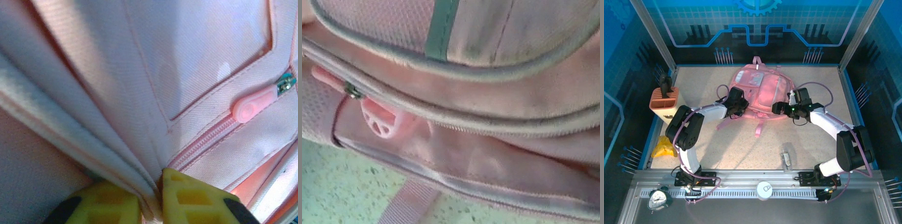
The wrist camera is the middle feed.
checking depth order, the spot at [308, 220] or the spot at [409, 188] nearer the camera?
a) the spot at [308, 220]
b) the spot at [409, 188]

b) the spot at [409, 188]

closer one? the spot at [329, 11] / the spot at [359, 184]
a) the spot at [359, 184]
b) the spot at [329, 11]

b) the spot at [329, 11]

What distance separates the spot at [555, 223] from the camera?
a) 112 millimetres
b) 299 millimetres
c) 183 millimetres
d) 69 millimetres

c) 183 millimetres

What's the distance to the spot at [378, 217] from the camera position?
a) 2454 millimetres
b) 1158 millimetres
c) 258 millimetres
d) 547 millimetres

c) 258 millimetres

